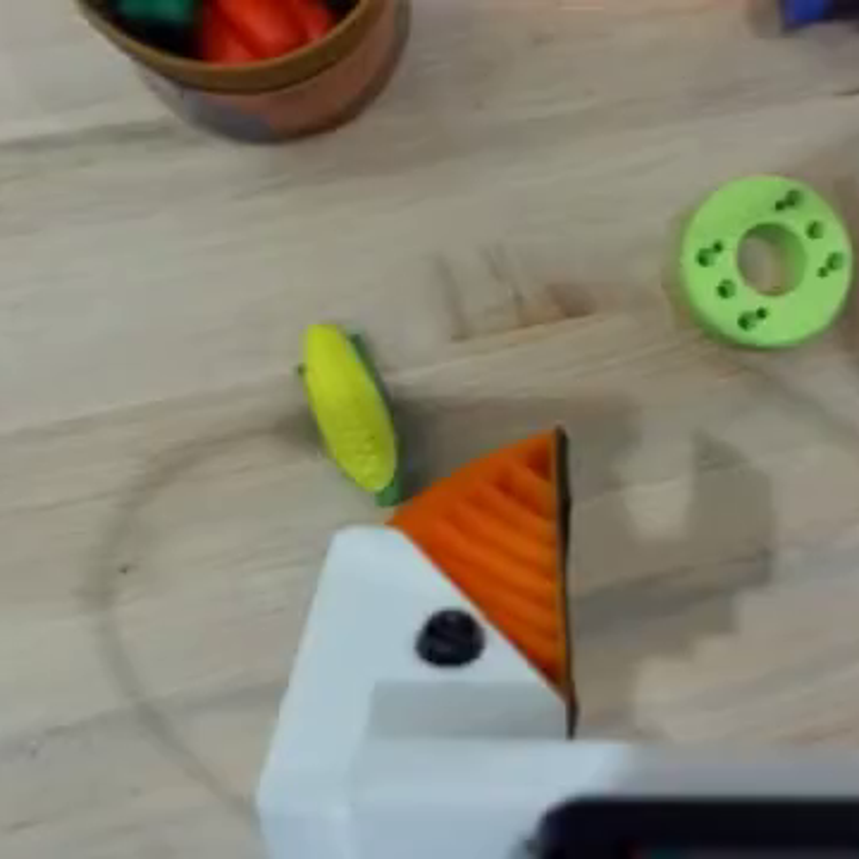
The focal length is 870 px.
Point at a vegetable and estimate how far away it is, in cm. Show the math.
Position in the image: (349, 411)
Opposite edges: (325, 326), (380, 504)
Span in pixels = √((380 - 325)² + (504 - 326)²) = 186 px
Actual span ≈ 8.8 cm
Depth = focal length · actual span / span in pixels = 870 · 8.8 / 186 = 41.2 cm
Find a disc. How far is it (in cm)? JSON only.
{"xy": [762, 258], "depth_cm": 45.9}
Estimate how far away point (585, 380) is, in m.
0.447
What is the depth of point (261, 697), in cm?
41.9
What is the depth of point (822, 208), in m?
0.447
